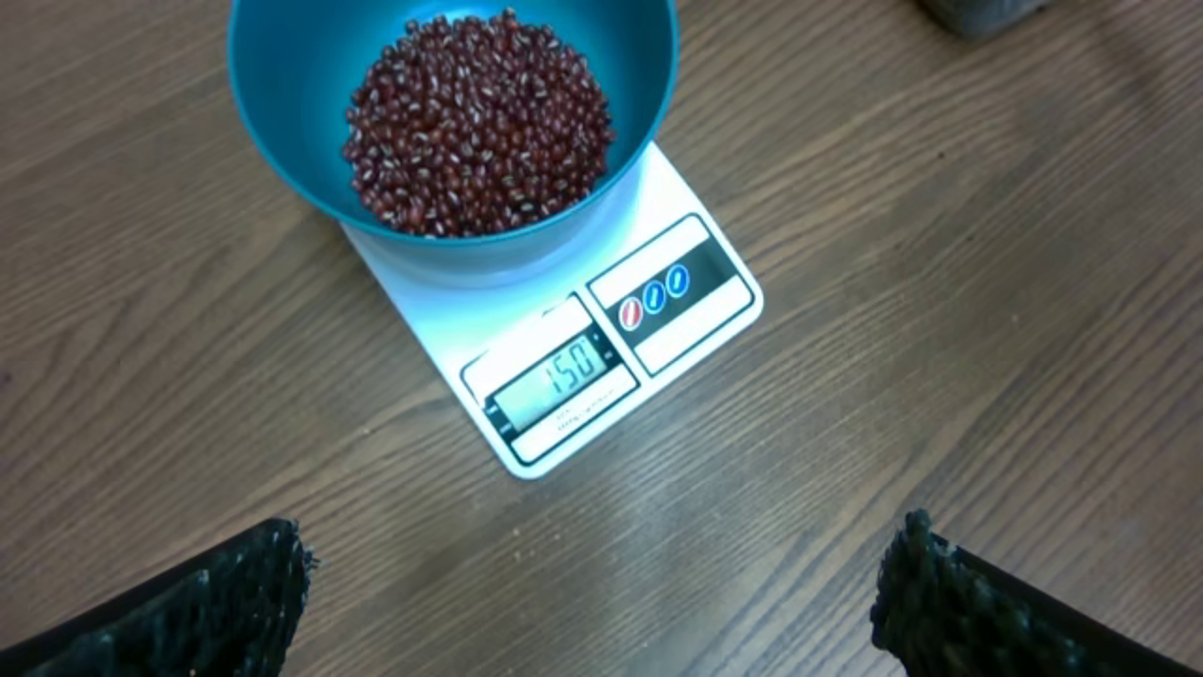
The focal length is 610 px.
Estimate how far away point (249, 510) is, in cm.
29.0
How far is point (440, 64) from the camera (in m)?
0.283
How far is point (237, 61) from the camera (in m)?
0.220
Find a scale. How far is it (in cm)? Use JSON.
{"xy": [602, 358], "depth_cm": 29.5}
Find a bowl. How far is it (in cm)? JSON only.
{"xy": [453, 209], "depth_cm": 26.3}
